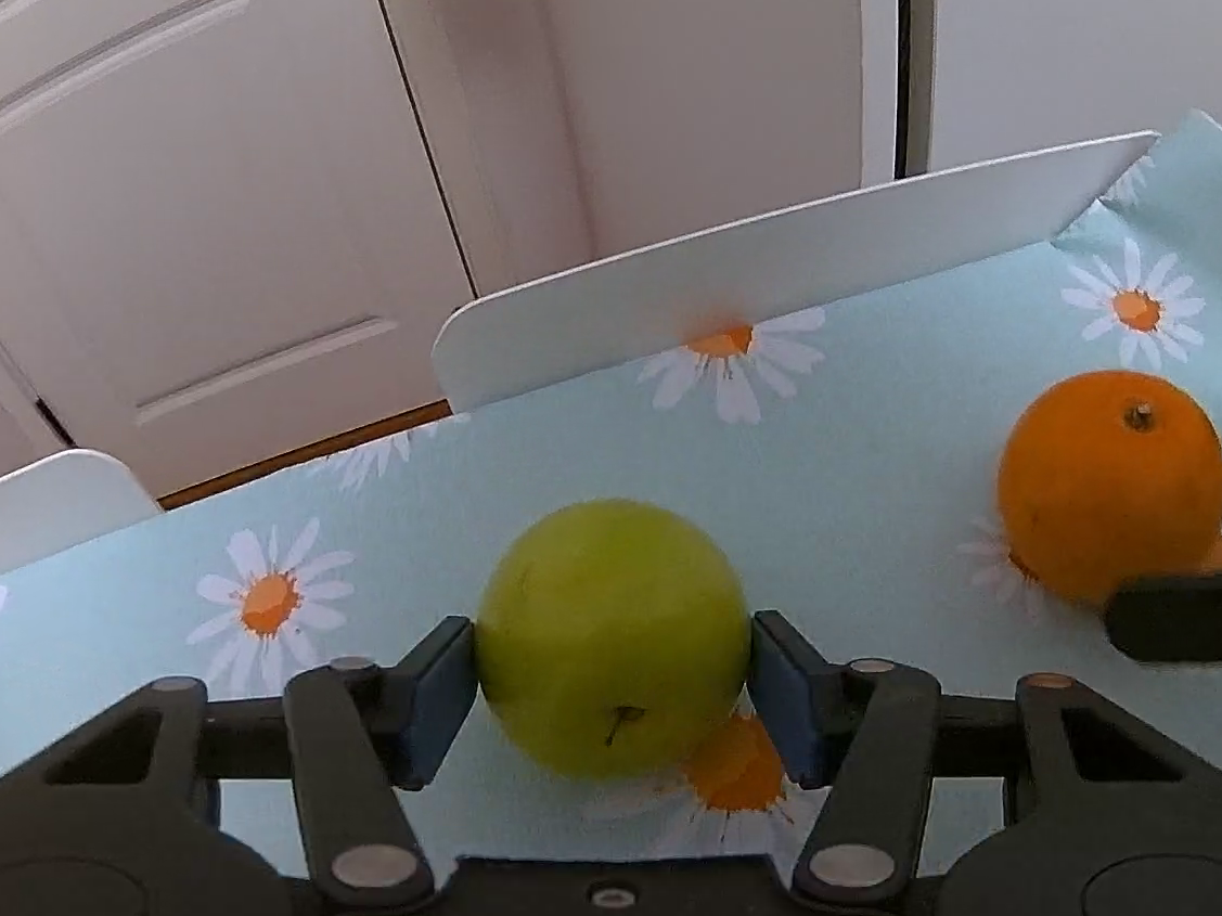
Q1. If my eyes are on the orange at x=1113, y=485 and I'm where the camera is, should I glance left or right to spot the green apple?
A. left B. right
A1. A. left

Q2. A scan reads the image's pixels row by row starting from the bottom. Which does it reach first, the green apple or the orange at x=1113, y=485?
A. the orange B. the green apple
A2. B. the green apple

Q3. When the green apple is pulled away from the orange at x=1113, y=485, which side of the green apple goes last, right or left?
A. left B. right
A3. B. right

